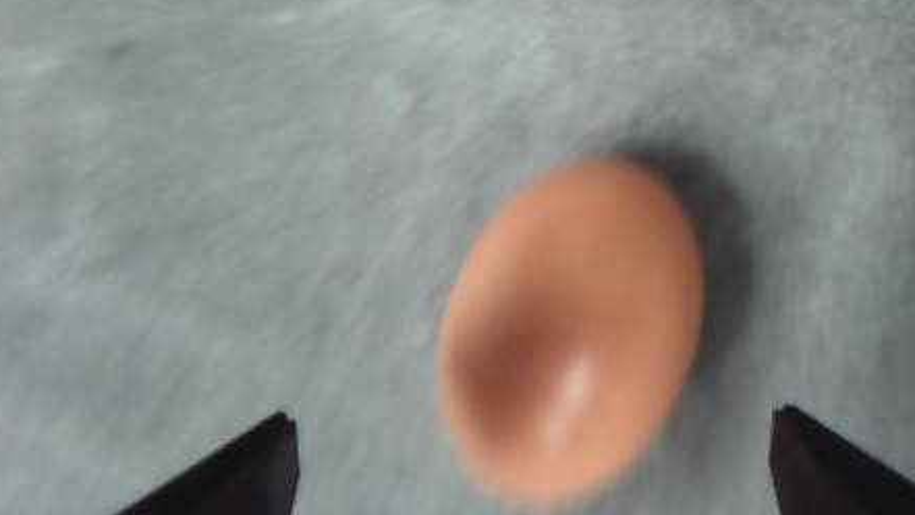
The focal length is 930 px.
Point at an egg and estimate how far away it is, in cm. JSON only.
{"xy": [569, 333], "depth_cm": 14.8}
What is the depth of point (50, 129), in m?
0.225
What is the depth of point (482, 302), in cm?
15.6
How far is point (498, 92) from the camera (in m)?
0.199
